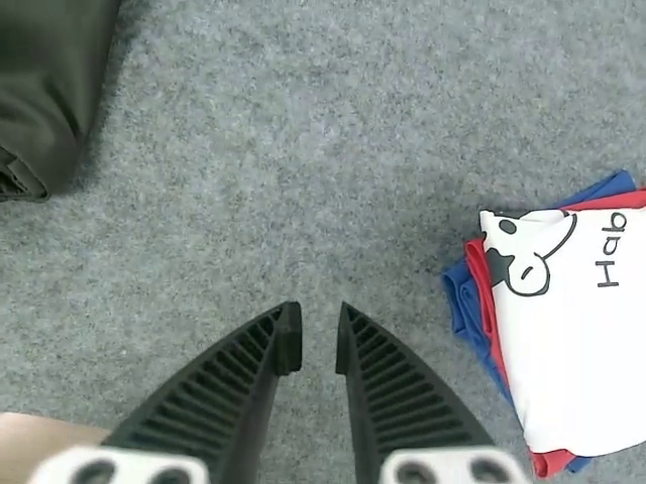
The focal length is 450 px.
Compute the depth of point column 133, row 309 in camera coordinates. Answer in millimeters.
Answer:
Around 260 millimeters.
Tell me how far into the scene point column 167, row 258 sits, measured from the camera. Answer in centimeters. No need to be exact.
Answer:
Around 27 centimeters.
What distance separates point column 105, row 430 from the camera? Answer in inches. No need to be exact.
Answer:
Around 10 inches.
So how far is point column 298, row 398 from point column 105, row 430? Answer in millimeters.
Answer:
Around 108 millimeters.
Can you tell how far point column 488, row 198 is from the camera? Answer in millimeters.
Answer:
Around 319 millimeters.
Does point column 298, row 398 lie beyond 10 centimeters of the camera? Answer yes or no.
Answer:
Yes.
